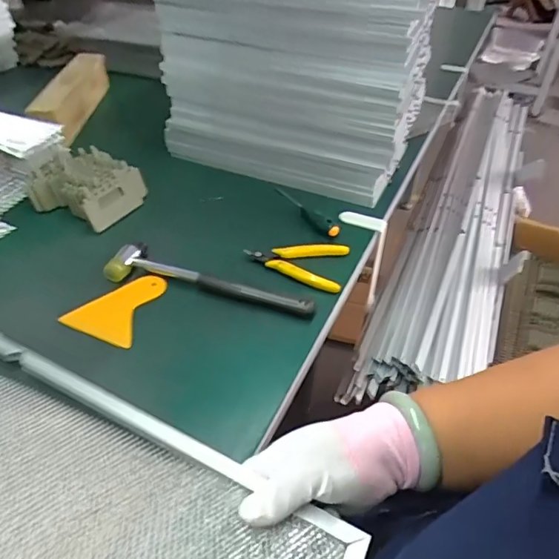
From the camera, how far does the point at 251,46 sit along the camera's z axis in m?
0.639

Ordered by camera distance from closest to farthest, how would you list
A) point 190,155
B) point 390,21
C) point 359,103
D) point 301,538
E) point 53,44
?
1. point 301,538
2. point 390,21
3. point 359,103
4. point 190,155
5. point 53,44

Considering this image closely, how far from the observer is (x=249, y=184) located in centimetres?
68.2

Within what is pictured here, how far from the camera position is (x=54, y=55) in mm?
1090

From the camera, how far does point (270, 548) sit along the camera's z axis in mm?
313

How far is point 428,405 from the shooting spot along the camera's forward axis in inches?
13.81

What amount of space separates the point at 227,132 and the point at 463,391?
0.506m

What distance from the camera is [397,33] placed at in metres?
0.539

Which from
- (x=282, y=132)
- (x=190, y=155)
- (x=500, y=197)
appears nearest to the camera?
(x=282, y=132)

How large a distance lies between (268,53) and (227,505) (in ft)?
1.781

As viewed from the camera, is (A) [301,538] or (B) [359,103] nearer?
(A) [301,538]

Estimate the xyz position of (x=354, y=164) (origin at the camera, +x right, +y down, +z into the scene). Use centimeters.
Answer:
(10.0, -15.2, 63.8)

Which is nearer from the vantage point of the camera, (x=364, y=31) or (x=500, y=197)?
(x=364, y=31)

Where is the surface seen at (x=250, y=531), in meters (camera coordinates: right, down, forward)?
(-0.019, 0.168, 0.320)

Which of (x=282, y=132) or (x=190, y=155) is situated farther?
(x=190, y=155)

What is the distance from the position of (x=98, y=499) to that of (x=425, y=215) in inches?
30.06

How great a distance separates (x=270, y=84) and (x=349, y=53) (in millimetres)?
113

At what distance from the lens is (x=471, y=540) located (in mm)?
211

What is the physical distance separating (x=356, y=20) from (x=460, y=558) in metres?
0.556

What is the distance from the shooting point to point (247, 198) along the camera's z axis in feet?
2.173

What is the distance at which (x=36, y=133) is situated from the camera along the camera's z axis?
62.9 cm

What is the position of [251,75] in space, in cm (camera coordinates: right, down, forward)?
(-3.8, -27.7, 65.3)

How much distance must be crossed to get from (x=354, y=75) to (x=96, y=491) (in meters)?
0.522
